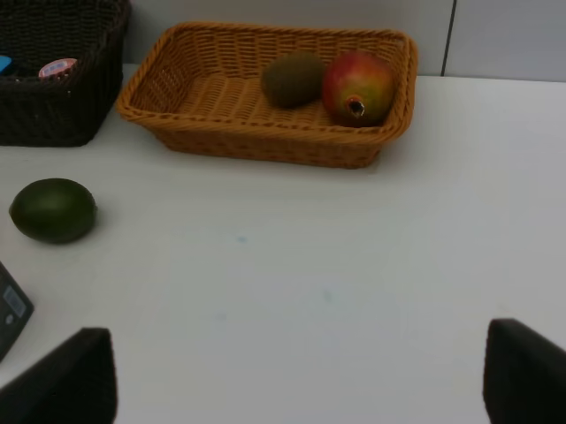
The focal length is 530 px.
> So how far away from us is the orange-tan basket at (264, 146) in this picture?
I'd estimate 54.6 cm.
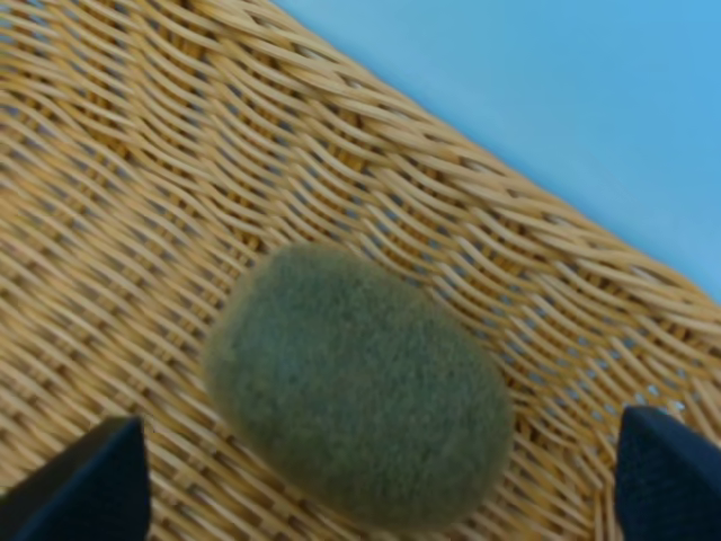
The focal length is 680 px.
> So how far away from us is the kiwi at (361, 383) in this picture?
I'd estimate 14.9 cm.
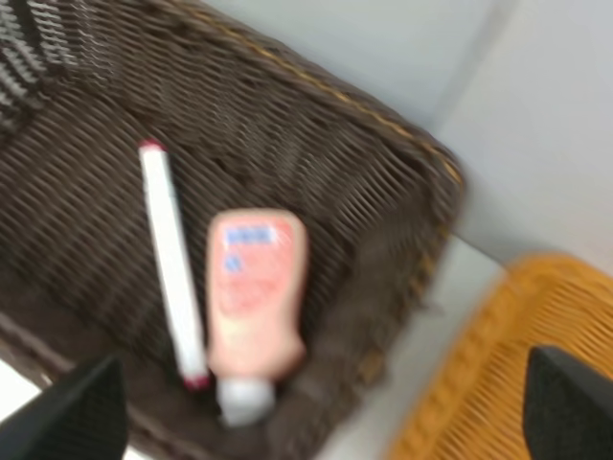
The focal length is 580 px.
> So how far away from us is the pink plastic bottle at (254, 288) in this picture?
I'd estimate 30.4 cm.
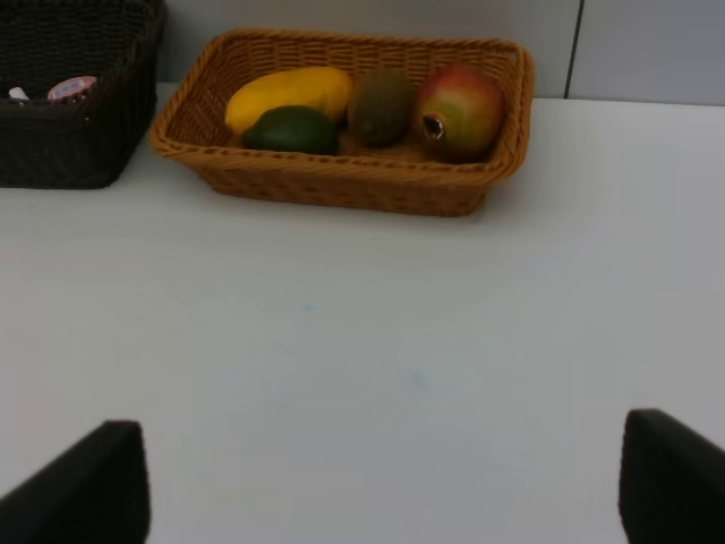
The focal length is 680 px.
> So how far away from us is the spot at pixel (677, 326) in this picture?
I'd estimate 46.4 cm.
